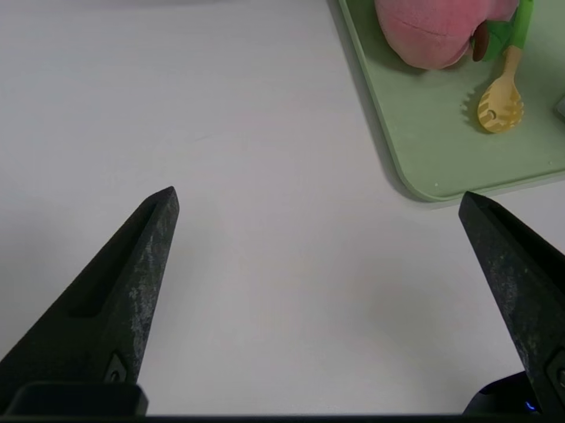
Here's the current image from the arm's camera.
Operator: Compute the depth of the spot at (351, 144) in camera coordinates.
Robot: 31.9 cm.
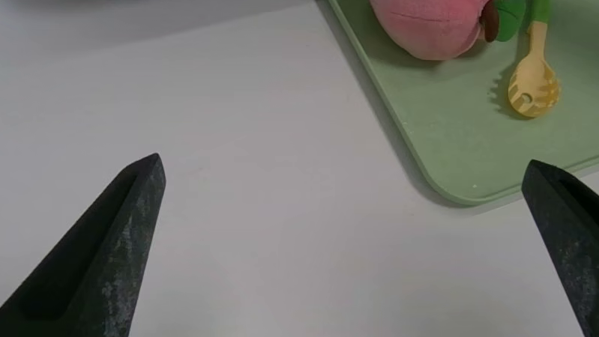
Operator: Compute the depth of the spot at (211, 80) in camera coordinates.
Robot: 37.7 cm.
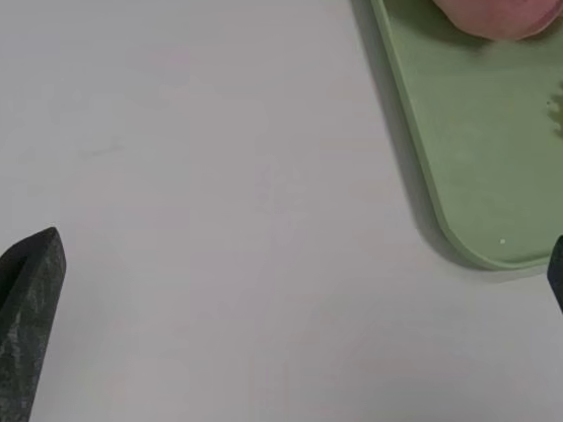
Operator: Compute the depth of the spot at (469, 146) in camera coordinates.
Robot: 34.1 cm.
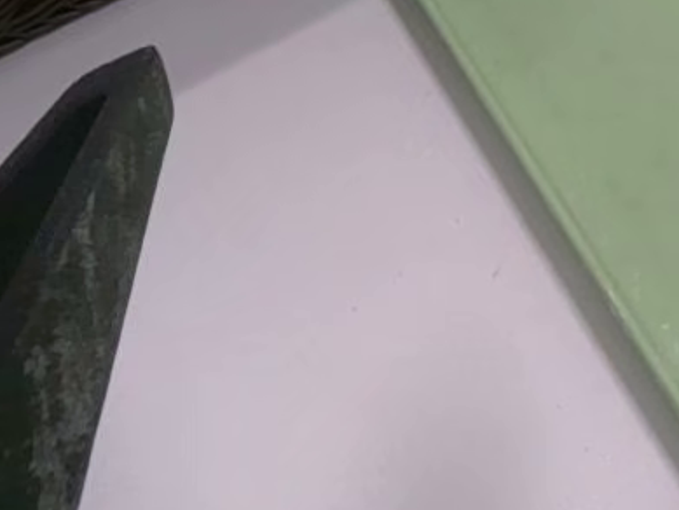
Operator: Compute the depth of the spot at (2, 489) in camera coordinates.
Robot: 8.6 cm.
